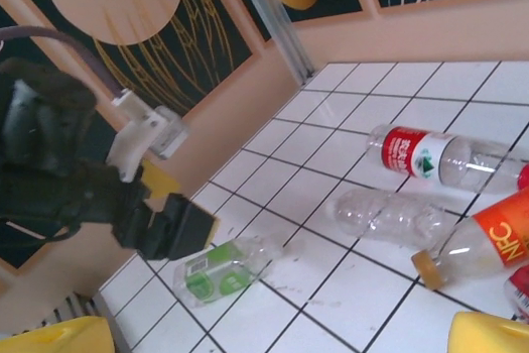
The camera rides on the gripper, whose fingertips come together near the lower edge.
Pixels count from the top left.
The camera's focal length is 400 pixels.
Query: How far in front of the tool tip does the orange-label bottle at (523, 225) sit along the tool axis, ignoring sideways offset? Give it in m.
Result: Approximately 0.241 m.
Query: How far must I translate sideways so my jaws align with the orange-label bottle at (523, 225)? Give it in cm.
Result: Right: 22.8 cm.
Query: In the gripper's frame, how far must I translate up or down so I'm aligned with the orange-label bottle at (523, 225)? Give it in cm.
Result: Down: 11.8 cm.
